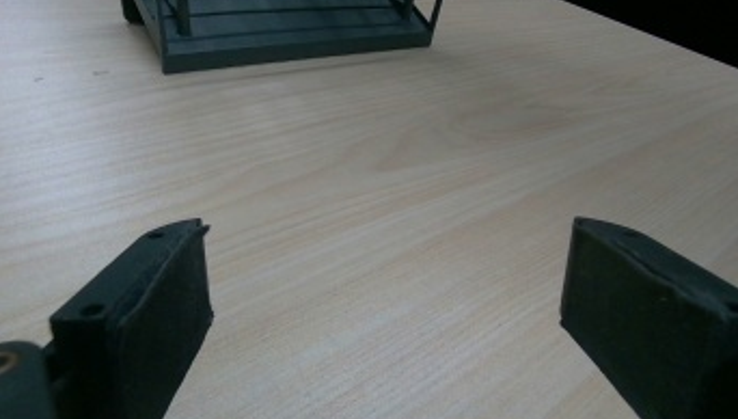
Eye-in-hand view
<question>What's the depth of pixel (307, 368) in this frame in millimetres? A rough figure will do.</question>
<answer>176</answer>
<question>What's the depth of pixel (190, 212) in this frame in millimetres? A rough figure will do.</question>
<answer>232</answer>
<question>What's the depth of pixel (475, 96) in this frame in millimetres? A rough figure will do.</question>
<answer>418</answer>
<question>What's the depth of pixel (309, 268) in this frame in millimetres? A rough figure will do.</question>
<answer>217</answer>
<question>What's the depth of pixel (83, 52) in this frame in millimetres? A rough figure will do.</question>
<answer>345</answer>
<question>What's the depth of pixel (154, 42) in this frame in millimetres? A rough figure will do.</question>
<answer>374</answer>
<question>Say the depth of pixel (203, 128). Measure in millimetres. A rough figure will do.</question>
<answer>293</answer>
